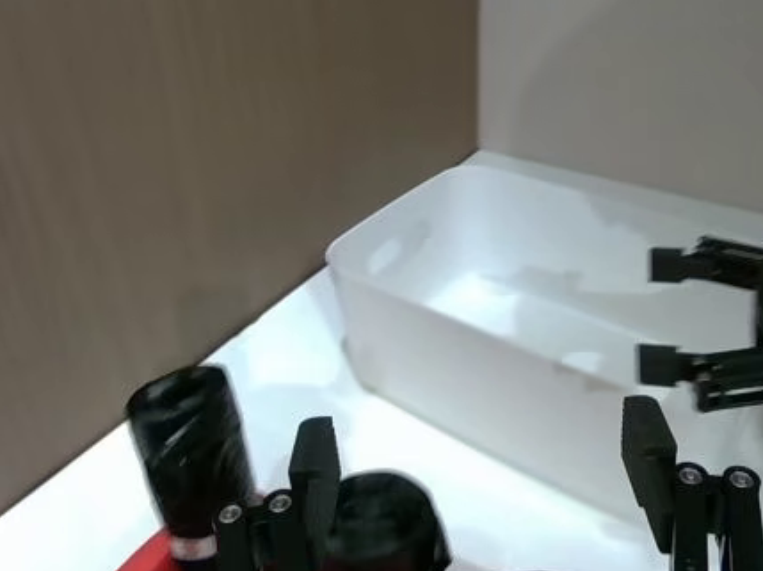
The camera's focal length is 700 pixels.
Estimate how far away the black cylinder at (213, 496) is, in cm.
32.9
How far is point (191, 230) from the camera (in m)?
0.541
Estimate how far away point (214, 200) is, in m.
0.555
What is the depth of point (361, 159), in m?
0.714
